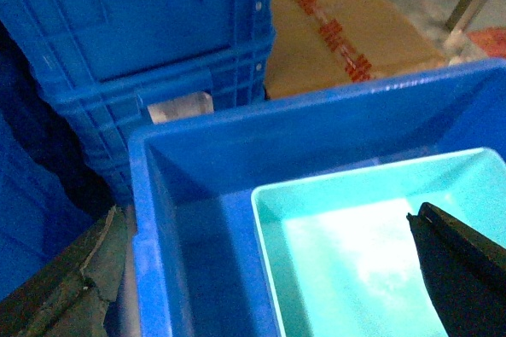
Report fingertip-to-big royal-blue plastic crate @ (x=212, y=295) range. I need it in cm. About 37.0 cm
